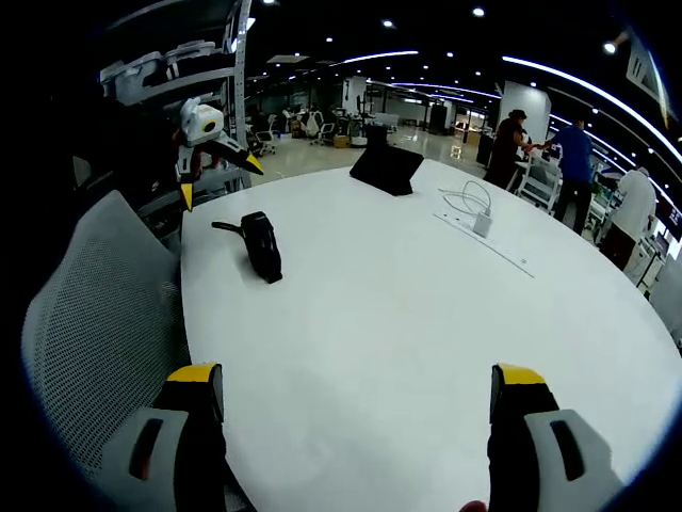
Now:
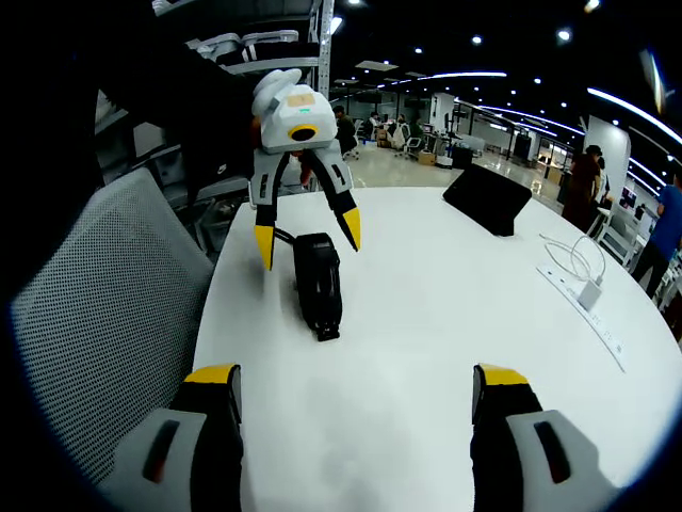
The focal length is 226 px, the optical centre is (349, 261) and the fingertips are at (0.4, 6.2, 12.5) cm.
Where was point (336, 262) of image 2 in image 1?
[271, 227]
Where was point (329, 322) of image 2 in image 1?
[273, 268]
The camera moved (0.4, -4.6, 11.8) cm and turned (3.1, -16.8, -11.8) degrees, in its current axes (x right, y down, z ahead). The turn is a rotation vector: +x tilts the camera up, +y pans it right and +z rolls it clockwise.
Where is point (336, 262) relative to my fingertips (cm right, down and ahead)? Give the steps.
Match in image 1: (271, 227)
Lens distortion: too large to triangulate
Depth by eye ≈ 22.8 cm
Right of the camera = (x - centre x) × depth / focal length = (336 - 349) × 22.8 / 226 = -1.3 cm
Down from the camera = (y - centre y) × depth / focal length = (262 - 261) × 22.8 / 226 = 0.1 cm
From the fingertips = (right, down, depth) - fingertips = (-1.3, 0.1, 22.8) - (0.4, 6.2, 12.5) = (-1.7, -6.1, 10.3) cm
Would the fingertips close on that exact spot? no
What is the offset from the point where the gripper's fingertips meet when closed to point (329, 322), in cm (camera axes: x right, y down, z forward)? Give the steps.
Match in image 1: (273, 268)
Lens distortion: small
Corrected for the turn = (273, 268) rotated by (-3.1, 16.8, 11.8) degrees = (340, 271)
Disparity in y = 271 - 322 = -51 px
Pixels from centre = 271 - 261 = 10 px
Depth = (focal length × move down - pixels from centre × move ahead) / disparity = (226 × (-4.6) - 10 × 11.8) / (-51) = (-1039.6 - 118) / (-51) = -1157.6 / (-51) = 22.7 cm
Right of the camera ≈ -2.1 cm
Down from the camera ≈ 6.3 cm
From the fingertips = (right, down, depth) - fingertips = (-2.1, 6.3, 22.7) - (0.4, 6.2, 12.5) = (-2.5, 0.1, 10.2) cm
Would the fingertips close on that exact spot? no
